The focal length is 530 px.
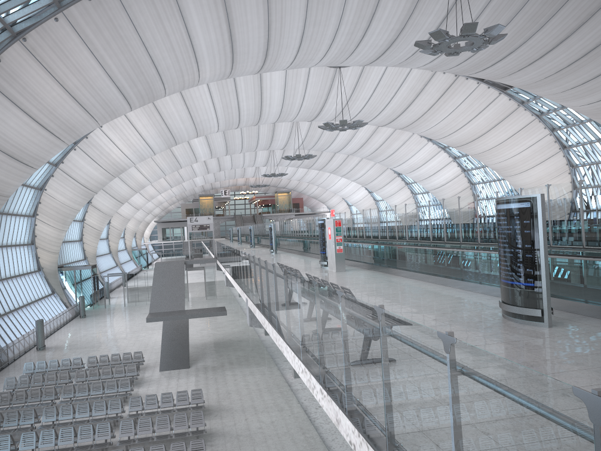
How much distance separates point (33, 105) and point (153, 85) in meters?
6.21

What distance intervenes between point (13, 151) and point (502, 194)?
23.5 m

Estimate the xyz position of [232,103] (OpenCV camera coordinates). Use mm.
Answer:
(-5721, -10218, 44355)

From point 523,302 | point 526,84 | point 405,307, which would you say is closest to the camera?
point 523,302

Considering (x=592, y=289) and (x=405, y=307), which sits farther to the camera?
(x=405, y=307)

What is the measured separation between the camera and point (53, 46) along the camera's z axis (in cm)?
2326

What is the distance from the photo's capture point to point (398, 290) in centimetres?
1224

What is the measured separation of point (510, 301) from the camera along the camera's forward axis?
26.2 ft

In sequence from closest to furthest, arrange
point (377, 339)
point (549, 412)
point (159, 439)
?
1. point (549, 412)
2. point (377, 339)
3. point (159, 439)

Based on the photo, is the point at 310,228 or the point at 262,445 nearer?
the point at 262,445

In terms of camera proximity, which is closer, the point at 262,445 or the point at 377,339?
the point at 377,339

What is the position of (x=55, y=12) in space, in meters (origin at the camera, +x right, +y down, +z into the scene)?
(-10.12, -8.79, 21.97)

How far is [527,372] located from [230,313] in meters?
41.2

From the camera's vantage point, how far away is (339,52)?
104 ft

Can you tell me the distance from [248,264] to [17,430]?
37.5 feet

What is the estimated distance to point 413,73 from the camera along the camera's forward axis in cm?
4443

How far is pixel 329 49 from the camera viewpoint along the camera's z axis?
31.0 m

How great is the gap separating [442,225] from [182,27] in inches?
655

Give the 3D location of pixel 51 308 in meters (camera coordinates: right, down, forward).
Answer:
(-20.04, 6.67, 42.72)

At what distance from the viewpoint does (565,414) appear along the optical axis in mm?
1755

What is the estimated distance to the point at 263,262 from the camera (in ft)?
30.9

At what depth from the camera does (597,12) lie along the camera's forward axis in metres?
28.9

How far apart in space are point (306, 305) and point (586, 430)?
4.30 m
